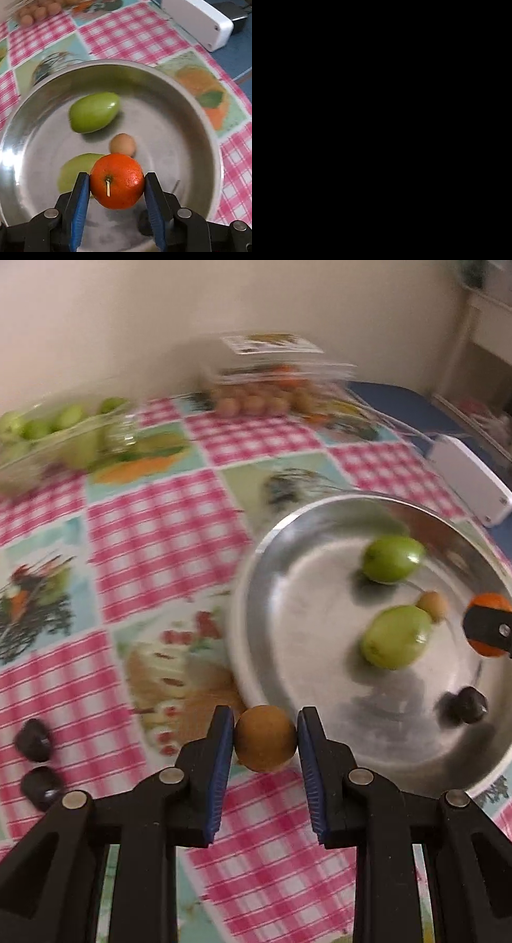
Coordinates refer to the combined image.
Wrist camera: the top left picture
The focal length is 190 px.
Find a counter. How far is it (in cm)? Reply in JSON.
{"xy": [116, 24], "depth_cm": 25.1}
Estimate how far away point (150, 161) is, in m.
0.18
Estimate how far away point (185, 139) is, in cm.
17.4
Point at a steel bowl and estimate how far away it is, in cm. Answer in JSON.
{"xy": [193, 114], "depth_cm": 16.2}
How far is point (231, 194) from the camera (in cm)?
15.5
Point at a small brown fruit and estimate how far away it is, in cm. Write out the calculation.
Pixel: (123, 145)
Edge pixels: (110, 141), (136, 147)
Apparent span = √((136 − 110)² + (147 − 141)²) = 27 px
Real span ≈ 2.5 cm
Depth = focal length × real span ÷ apparent span = 190 × 2.5 ÷ 27 = 17.6 cm
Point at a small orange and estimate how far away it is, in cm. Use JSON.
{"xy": [116, 185], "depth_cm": 10.5}
